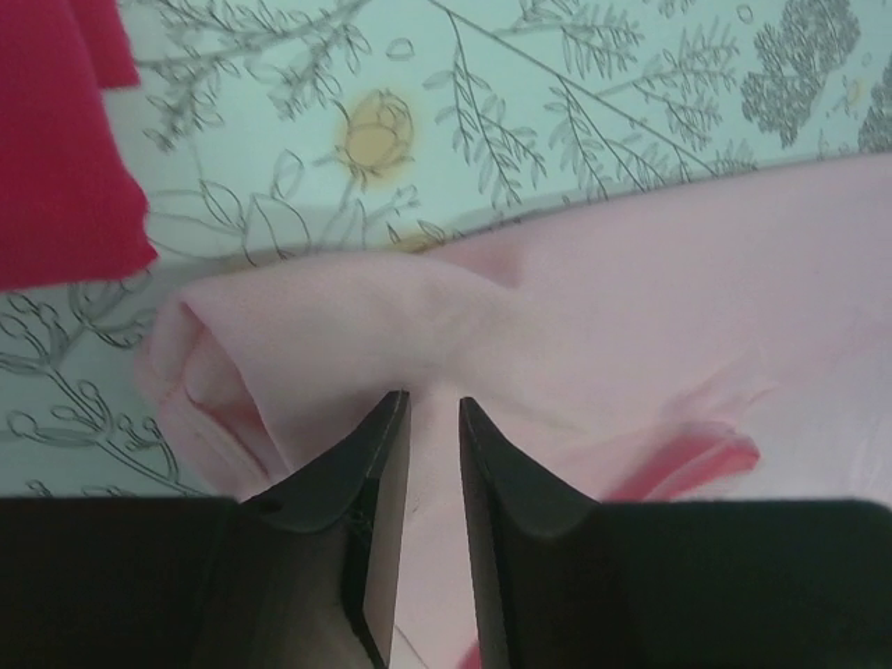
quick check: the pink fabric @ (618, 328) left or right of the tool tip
right

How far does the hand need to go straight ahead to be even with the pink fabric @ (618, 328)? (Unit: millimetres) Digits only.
48

